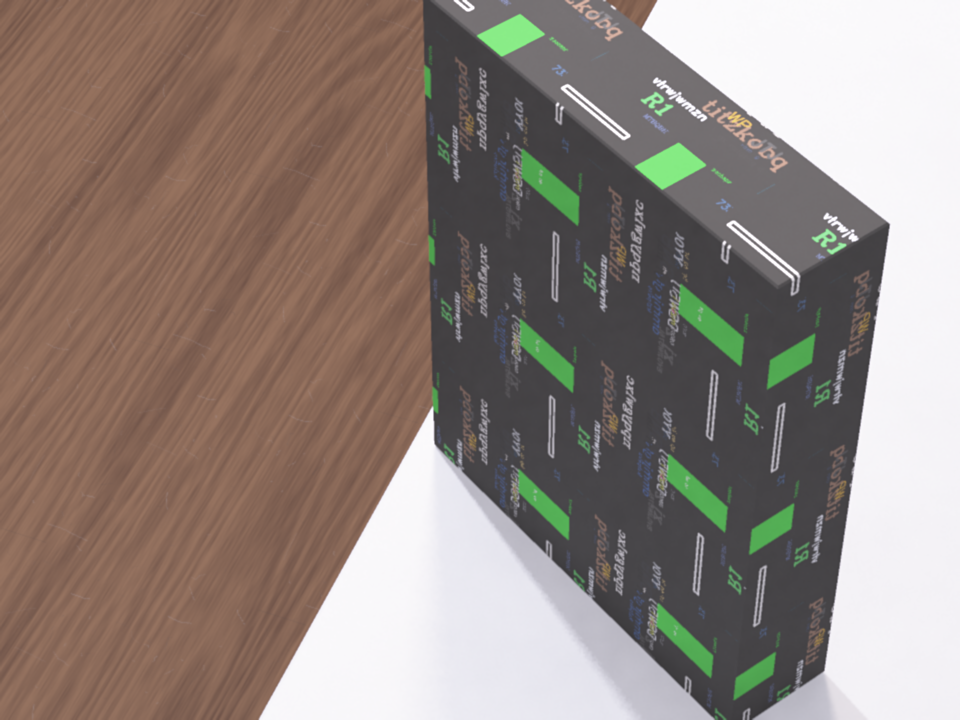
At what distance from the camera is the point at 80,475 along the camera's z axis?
2416 mm

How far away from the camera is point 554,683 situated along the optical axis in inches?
45.01

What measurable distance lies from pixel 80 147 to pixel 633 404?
5.712 ft

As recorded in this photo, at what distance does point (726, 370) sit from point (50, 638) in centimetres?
139.9

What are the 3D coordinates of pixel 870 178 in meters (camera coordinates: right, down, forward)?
(0.198, -0.092, 1.361)

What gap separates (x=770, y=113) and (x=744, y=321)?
453mm

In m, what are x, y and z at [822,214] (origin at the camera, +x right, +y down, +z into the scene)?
(0.122, -0.052, 0.957)

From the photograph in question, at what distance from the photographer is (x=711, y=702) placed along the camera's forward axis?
3.687ft

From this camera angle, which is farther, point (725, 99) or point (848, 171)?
point (848, 171)

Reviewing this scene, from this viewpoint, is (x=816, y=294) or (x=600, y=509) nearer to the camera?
(x=816, y=294)

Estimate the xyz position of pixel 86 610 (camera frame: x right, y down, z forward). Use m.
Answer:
(-0.339, 0.216, 2.309)

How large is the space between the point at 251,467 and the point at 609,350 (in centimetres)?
139.4

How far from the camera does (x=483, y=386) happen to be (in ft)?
3.820

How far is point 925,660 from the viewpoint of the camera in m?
1.151

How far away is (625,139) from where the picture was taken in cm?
98.6

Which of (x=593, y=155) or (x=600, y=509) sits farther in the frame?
(x=600, y=509)

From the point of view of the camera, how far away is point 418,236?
8.622 feet

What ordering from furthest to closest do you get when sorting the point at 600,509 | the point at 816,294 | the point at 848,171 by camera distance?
the point at 848,171, the point at 600,509, the point at 816,294

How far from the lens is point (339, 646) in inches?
45.56

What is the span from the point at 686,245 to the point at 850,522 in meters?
0.277

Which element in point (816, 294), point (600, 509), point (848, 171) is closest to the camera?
point (816, 294)

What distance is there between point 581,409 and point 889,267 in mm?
279

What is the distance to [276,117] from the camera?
2.750m
